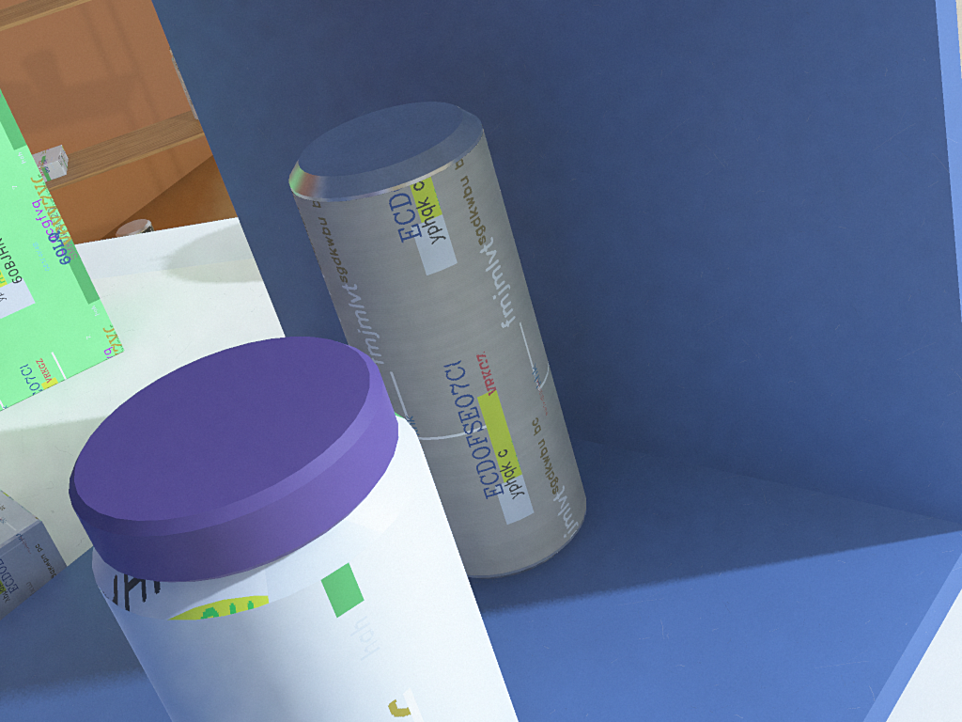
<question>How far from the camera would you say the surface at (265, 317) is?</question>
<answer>60.0 centimeters</answer>
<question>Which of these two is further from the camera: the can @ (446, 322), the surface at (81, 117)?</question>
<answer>the surface at (81, 117)</answer>
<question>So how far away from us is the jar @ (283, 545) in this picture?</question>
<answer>23.1 centimeters</answer>
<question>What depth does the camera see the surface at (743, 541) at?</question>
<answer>36.3 centimeters</answer>
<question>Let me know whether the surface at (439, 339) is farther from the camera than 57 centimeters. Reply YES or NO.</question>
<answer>NO</answer>
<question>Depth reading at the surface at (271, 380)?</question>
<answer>26.1 centimeters</answer>
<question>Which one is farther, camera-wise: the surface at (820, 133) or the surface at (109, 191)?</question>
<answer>the surface at (109, 191)</answer>
